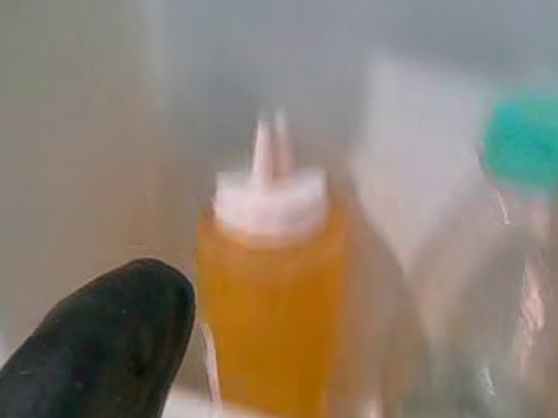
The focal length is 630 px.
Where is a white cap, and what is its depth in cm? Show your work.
Position in the image: (273, 205)
Edges: (250, 169), (323, 224)
Apparent span = sqrt((323 - 250)^2 + (224 - 169)^2) = 91 px
True span: about 2.9 cm
Depth = focal length * true span / apparent span = 630 * 2.9 / 91 = 20.1 cm
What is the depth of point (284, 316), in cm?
20.3
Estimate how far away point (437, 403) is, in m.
0.207
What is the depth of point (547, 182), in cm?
15.3
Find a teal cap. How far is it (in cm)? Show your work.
Position in the image: (543, 142)
Edges: (532, 187), (553, 95)
Apparent span = sqrt((553 - 532)^2 + (187 - 95)^2) = 94 px
True span: about 2.2 cm
Depth = focal length * true span / apparent span = 630 * 2.2 / 94 = 14.7 cm
